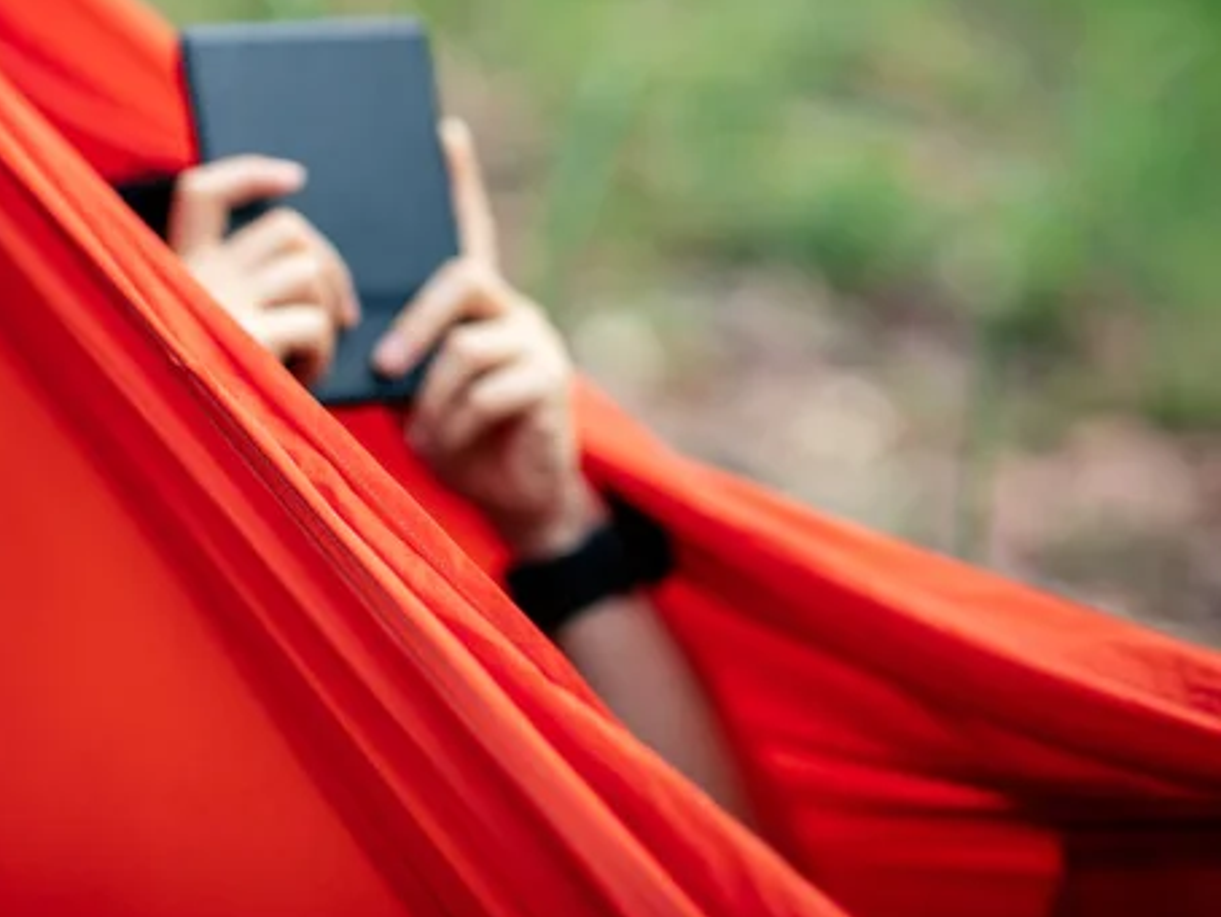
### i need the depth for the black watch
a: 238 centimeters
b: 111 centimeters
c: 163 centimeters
b

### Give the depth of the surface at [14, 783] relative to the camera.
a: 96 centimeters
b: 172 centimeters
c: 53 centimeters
a

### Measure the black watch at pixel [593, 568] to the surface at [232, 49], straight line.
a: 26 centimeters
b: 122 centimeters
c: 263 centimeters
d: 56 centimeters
a

